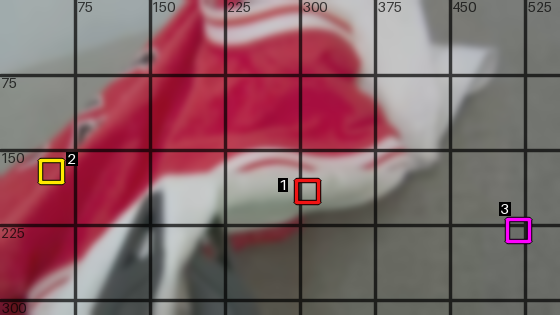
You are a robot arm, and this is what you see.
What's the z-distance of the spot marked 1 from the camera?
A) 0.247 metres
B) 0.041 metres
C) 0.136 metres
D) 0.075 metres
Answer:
C)
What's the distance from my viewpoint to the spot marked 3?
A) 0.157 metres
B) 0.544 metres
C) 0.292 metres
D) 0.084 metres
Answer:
A)
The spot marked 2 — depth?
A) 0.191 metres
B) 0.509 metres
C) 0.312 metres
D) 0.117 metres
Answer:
A)
